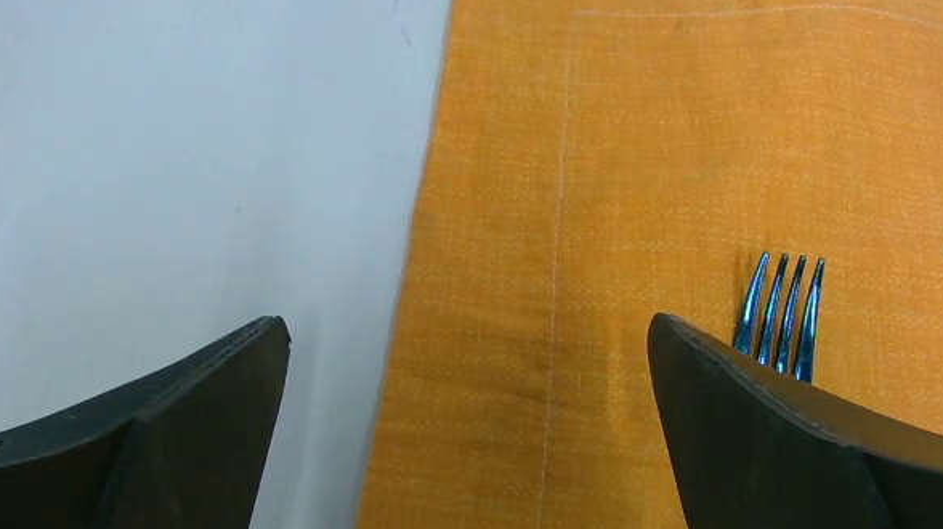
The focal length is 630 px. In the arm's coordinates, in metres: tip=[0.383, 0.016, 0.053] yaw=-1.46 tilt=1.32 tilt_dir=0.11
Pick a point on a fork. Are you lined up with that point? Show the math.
Fork: pixel (802, 347)
Going straight down, the gripper lands at: (465, 369)
Error right in the image ≈ 0.095 m
Error up in the image ≈ 0.006 m
Image right, in the arm's axes = (cos(yaw), sin(yaw)) = (cos(-1.46), sin(-1.46)) = (0.111, -0.994)
Image up, in the arm's axes = (-sin(yaw), cos(yaw)) = (0.994, 0.111)
Move = error right × image right + error up × image up = 0.095 × (0.111, -0.994) + 0.006 × (0.994, 0.111) = (0.017, -0.094) m
Goal = tip + move = (0.383, 0.016) + (0.017, -0.094) = (0.400, -0.078) m
Distance to move = √(0.017² + (-0.094)²) = 0.096 m
Lined up (within 0.02 m)? 0.096 ≥ 0.02, so no
